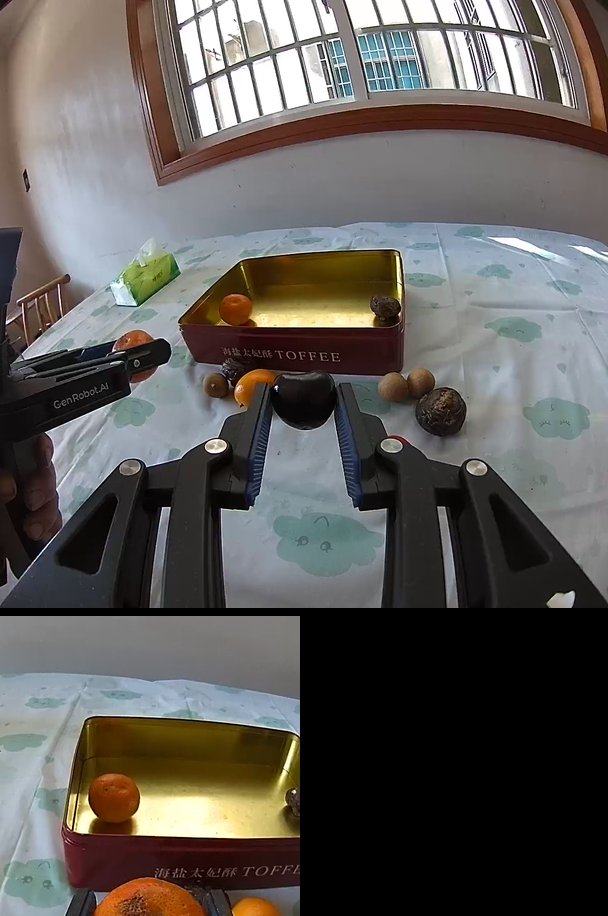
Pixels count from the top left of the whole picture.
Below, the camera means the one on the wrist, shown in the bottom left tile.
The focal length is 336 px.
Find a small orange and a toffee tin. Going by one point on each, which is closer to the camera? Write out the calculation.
Small orange: pixel (114, 797), depth: about 25.6 cm
Toffee tin: pixel (212, 867), depth: about 21.4 cm
Compare the depths: 21.4 < 25.6
Closer: toffee tin
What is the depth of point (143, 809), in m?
0.295
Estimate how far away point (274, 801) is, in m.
0.326
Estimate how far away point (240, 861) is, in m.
0.213
